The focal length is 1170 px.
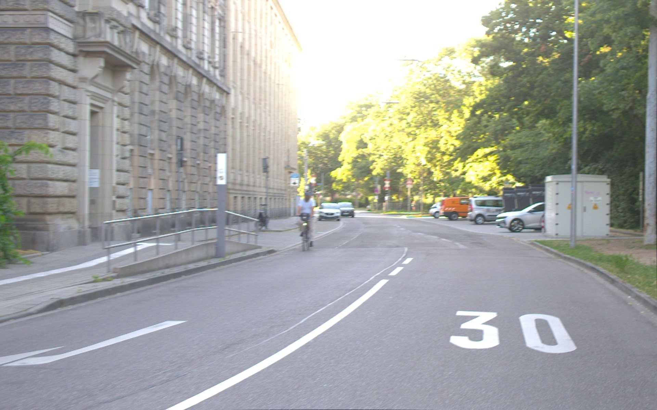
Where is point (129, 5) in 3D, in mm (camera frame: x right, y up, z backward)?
(-5168, 5088, -30745)

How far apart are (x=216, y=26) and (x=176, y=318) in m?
39.9

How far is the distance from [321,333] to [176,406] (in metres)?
4.55

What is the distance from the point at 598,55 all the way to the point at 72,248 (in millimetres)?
23680

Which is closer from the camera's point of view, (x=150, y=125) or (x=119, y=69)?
(x=119, y=69)

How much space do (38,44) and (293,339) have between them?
14.0 meters

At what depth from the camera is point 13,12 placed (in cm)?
2409

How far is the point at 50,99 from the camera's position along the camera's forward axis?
24.0 meters

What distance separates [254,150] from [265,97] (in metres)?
7.30

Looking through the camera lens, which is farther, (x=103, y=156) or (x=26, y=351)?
(x=103, y=156)

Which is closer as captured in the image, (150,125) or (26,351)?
(26,351)

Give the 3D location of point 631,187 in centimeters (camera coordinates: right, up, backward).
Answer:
(1463, 66, -5621)

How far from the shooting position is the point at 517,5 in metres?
45.5

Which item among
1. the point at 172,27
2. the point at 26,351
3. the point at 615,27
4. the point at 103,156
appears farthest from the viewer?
the point at 172,27

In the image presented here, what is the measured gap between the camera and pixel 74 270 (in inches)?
805

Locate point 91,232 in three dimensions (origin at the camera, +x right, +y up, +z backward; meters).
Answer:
(-5.27, -0.70, -26.25)

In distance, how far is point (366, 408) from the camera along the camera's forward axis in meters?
8.46

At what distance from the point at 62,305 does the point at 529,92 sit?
3559 centimetres

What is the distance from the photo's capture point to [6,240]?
68.5ft

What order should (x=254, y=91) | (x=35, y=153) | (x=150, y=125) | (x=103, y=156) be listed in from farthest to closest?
(x=254, y=91) → (x=150, y=125) → (x=103, y=156) → (x=35, y=153)

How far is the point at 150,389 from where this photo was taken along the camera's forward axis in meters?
9.02

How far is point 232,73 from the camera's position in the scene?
194 feet

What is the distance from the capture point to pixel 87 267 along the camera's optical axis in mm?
21089
